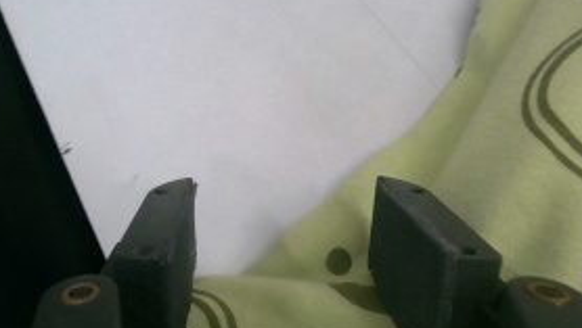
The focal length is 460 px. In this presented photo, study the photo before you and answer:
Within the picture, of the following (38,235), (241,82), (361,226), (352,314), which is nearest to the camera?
(352,314)

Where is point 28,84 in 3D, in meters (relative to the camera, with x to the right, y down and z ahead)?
(-0.138, -0.042, 0.228)

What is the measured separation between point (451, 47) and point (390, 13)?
0.074 feet

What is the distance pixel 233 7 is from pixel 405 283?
113mm

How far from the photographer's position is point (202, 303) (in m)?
0.097

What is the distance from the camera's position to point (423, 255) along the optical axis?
7.9 cm

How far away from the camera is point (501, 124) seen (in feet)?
0.396

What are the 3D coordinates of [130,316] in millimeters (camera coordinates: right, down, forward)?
(-25, 24, 68)

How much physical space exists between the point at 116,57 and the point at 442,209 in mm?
116

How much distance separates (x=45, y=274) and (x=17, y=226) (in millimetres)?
28

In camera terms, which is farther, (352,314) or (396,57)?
(396,57)

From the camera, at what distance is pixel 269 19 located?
15.6 centimetres

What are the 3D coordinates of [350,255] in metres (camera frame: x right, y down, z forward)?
(0.015, 0.023, 0.117)

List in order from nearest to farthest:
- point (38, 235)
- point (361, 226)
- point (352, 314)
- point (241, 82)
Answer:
point (352, 314)
point (361, 226)
point (241, 82)
point (38, 235)

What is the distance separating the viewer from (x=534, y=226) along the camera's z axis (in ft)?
0.315

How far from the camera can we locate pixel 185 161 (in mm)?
135

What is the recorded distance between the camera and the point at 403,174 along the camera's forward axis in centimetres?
12.7

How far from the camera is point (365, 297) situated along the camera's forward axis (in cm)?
9.7

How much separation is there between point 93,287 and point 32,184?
0.183 m

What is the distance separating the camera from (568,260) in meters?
0.092

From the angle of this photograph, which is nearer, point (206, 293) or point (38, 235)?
point (206, 293)

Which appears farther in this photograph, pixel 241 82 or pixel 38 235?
pixel 38 235

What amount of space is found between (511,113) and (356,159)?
0.041 metres
